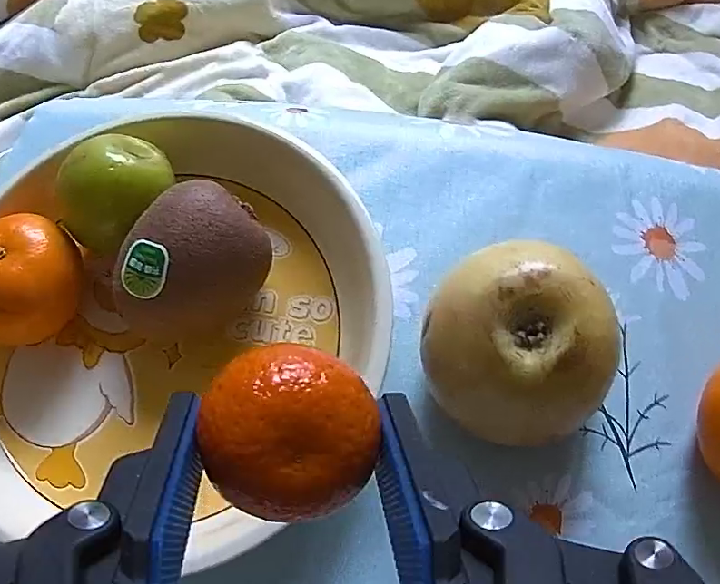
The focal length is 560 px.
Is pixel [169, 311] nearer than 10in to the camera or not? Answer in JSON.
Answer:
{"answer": true}
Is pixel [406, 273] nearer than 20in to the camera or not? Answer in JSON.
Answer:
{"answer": true}
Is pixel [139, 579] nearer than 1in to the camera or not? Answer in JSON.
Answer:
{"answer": false}
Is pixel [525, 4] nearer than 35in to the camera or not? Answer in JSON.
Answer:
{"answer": true}
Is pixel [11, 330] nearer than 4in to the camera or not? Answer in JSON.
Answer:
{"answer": false}
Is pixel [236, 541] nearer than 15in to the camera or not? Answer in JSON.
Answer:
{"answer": true}
